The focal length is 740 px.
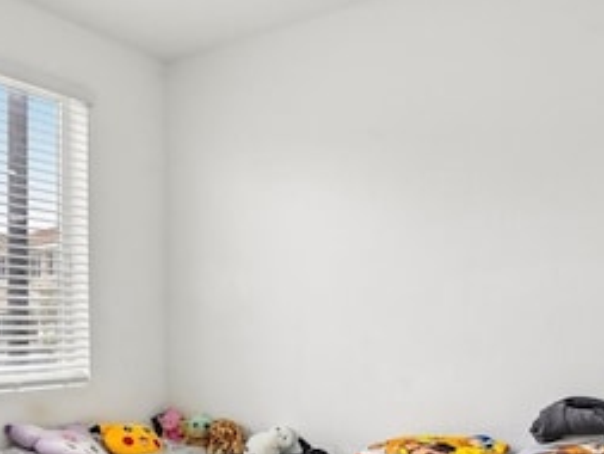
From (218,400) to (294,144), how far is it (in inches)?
53.8

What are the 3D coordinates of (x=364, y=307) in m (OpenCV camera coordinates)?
(0.27, 0.38, 3.49)

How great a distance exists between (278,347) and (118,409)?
888 mm

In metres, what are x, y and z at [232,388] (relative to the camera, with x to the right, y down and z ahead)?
(-0.37, 0.84, 3.76)

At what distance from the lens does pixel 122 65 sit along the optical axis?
3949 millimetres

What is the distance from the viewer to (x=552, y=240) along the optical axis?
3152mm

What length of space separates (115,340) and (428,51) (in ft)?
6.60

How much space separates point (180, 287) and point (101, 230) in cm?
56

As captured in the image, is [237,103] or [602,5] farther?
[237,103]

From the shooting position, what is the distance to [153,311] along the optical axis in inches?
155

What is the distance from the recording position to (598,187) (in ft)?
10.2

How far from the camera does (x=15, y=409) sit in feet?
10.2

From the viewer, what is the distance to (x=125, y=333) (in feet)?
12.3

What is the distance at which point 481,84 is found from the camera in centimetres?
339

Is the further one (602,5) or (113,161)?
(113,161)

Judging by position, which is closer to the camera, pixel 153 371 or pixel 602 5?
pixel 602 5

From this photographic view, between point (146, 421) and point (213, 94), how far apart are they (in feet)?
5.86

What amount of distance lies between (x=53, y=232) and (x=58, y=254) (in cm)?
11

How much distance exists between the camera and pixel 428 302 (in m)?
3.35

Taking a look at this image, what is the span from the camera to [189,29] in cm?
384

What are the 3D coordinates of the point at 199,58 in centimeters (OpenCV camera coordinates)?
(-58, -89, 414)
